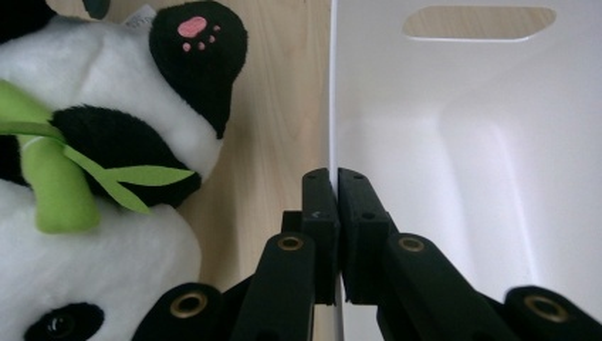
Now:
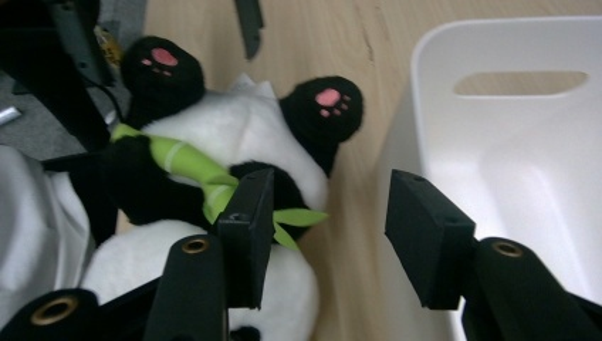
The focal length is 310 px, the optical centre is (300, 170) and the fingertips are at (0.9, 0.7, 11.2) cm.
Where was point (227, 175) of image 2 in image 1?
[44, 123]
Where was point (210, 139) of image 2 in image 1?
[40, 78]
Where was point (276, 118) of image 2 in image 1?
[140, 54]
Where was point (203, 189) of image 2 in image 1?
[18, 139]
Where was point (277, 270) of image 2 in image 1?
[122, 237]
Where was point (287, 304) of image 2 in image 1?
[139, 276]
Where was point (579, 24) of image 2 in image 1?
out of view
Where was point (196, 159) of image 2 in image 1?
[12, 102]
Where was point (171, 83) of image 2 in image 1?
out of view
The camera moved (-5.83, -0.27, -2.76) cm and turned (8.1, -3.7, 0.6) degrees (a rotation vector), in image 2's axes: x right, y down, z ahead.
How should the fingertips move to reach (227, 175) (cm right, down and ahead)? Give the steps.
Match in image 1: (44, 123)
Lens distortion: small
With the camera's turn undone = (44, 123) rotated by (-8.1, 3.7, -0.6) degrees = (78, 171)
Disparity in x = 78 - 227 = -149 px
Pixels from centre = 78 - 300 = -222 px
Depth = (focal length · move right - pixels from centre · move ahead) / disparity = (310 · (-5.83) - (-222) · (-2.76)) / (-149) = (-1807.3 - 612.72) / (-149) = -2420.02 / (-149) = 16.2 cm
Right of the camera = (x - centre x) · depth / focal length = (227 - 300) · 16.2 / 310 = -3.8 cm
Down from the camera = (y - centre y) · depth / focal length = (175 - 170) · 16.2 / 310 = 0.3 cm
From the fingertips = (right, down, depth) - fingertips = (-3.8, 0.3, 16.2) - (0.9, 0.7, 11.2) = (-4.7, -0.4, 5.0) cm
Between the fingers? no
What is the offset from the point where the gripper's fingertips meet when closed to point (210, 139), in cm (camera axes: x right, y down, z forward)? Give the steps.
Match in image 1: (40, 78)
Lens distortion: small
With the camera's turn undone = (40, 78) rotated by (-8.1, 3.7, -0.6) degrees = (79, 130)
Disparity in x = 79 - 210 = -131 px
Pixels from centre = 79 - 300 = -221 px
Depth = (focal length · move right - pixels from centre · move ahead) / disparity = (310 · (-5.83) - (-221) · (-2.76)) / (-131) = (-1807.3 - 609.96) / (-131) = -2417.26 / (-131) = 18.5 cm
Right of the camera = (x - centre x) · depth / focal length = (210 - 300) · 18.5 / 310 = -5.4 cm
Down from the camera = (y - centre y) · depth / focal length = (139 - 170) · 18.5 / 310 = -1.9 cm
From the fingertips = (right, down, depth) - fingertips = (-5.4, -1.9, 18.5) - (0.9, 0.7, 11.2) = (-6.3, -2.6, 7.3) cm
Between the fingers? no
